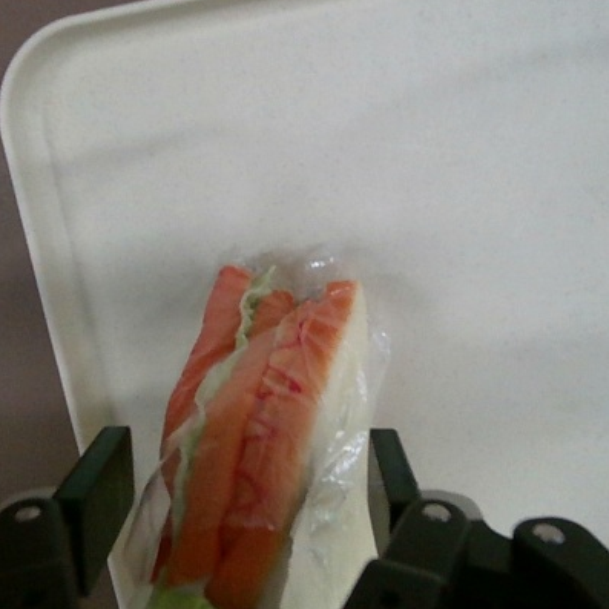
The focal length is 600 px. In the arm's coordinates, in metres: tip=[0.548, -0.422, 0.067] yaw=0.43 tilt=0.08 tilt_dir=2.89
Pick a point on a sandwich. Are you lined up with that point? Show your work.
Sandwich: pixel (255, 454)
Going straight down, the gripper lands at: (253, 451)
Gap right in the picture ≈ 0.003 m
Gap up in the picture ≈ 0.005 m
Picture right, in the arm's axes = (cos(yaw), sin(yaw)) = (cos(0.43), sin(0.43)) = (0.909, 0.417)
Picture up, in the arm's axes = (-sin(yaw), cos(yaw)) = (-0.417, 0.909)
Move = gap right · picture right + gap up · picture up = 0.003 · (0.909, 0.417) + 0.005 · (-0.417, 0.909) = (0.001, 0.006) m
Goal = tip + move = (0.548, -0.422) + (0.001, 0.006) = (0.549, -0.416) m
Length of the move = √(0.001² + 0.006²) = 0.006 m
Lined up (within 0.02 m)? 0.006 < 0.02, so yes
